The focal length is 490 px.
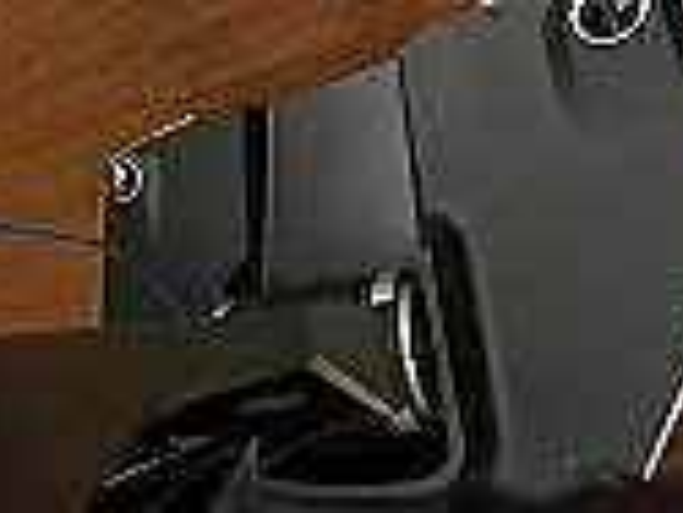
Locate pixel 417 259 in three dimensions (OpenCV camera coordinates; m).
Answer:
(0.064, 0.002, 0.411)

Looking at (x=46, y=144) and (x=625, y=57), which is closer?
(x=625, y=57)

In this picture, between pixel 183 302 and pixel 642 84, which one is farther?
pixel 183 302

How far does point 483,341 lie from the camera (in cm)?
39.6

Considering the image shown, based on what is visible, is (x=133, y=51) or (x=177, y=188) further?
(x=133, y=51)

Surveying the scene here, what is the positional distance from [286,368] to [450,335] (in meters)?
0.187

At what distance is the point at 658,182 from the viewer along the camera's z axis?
1.221ft

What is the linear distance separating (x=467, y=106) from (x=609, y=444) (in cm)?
29.7

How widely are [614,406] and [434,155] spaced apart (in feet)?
0.811

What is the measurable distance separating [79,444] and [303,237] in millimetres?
390

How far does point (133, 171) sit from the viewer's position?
1.975ft

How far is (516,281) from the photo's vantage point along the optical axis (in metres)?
0.398

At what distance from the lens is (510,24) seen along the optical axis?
0.441 m

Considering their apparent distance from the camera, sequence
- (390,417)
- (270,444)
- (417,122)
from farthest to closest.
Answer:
(417,122) > (390,417) > (270,444)

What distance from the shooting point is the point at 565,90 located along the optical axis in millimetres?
412

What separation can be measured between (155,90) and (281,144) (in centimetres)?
48.3

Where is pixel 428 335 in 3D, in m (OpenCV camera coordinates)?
(0.065, 0.059, 0.368)

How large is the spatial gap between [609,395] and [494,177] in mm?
192

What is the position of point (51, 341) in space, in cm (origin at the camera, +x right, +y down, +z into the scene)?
(-9.0, 2.6, 15.3)

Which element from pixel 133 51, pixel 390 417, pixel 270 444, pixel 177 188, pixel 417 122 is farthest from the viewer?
pixel 133 51

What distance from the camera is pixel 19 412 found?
0.451ft

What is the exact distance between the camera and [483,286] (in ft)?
1.326

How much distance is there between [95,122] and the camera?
988 millimetres
